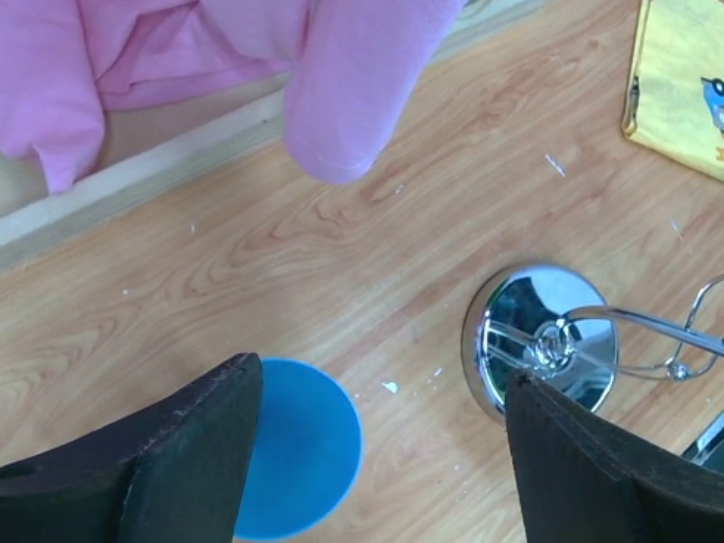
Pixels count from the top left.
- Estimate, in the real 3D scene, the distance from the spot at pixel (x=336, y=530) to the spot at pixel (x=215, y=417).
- Measured in 3D, the distance from the spot at pixel (x=336, y=530) to the spot at pixel (x=215, y=417) is 0.352 m.
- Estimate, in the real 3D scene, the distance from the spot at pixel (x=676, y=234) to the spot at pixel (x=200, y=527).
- Measured in 3D, the distance from the spot at pixel (x=676, y=234) to the spot at pixel (x=200, y=527) is 0.569 m.
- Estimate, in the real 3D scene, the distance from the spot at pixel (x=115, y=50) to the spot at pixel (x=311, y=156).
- Measured in 3D, the distance from the spot at pixel (x=115, y=50) to the spot at pixel (x=311, y=156) is 0.203 m.
